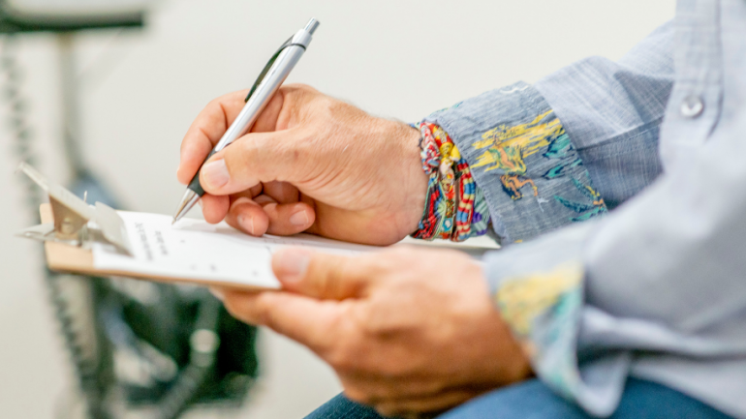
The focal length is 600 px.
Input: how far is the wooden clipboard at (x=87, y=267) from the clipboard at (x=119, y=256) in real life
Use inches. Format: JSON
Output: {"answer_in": 0.6}
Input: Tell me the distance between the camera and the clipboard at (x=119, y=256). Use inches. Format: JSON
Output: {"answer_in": 11.0}
